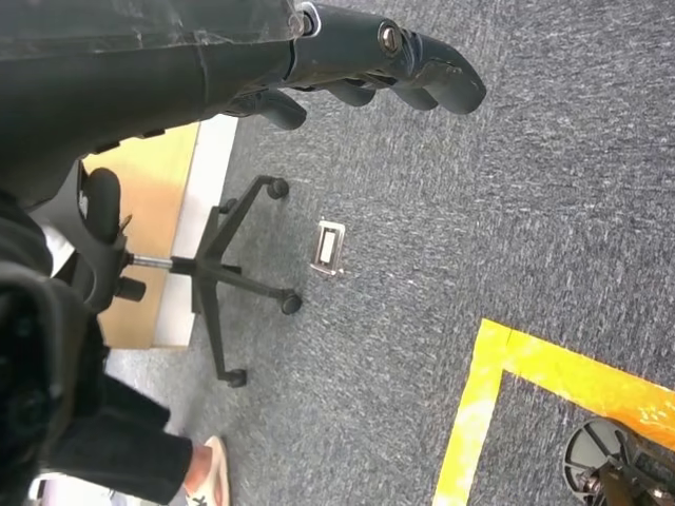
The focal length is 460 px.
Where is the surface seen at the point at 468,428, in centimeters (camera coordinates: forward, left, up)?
(51.8, -15.2, -20.3)

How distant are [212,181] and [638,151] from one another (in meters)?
0.866

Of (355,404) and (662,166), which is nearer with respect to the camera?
(662,166)

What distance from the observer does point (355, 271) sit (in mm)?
700

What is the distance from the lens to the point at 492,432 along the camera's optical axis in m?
0.494

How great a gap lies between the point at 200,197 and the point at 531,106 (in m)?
0.764

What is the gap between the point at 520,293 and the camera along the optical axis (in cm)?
48.5

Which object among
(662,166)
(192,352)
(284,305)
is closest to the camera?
(662,166)

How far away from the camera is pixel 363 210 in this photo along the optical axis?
70.3 centimetres

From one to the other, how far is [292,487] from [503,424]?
43.8 centimetres

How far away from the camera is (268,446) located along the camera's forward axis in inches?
33.10

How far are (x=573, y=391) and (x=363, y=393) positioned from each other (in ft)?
1.010

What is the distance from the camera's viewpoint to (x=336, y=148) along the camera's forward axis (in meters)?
0.770

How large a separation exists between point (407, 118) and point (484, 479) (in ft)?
1.551

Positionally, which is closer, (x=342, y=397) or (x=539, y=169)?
(x=539, y=169)

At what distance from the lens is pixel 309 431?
749 millimetres

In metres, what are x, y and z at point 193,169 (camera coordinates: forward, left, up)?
(1.030, 0.317, 0.185)

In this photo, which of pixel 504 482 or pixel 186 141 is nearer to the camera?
pixel 504 482

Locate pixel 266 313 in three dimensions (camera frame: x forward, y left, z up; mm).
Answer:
(894, 136, -118)

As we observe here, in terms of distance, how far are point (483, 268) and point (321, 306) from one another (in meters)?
0.315

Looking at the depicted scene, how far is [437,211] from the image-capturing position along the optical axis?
588mm

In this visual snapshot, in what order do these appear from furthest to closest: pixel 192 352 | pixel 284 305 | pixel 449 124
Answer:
pixel 192 352 > pixel 284 305 > pixel 449 124

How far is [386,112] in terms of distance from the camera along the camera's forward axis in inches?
26.89
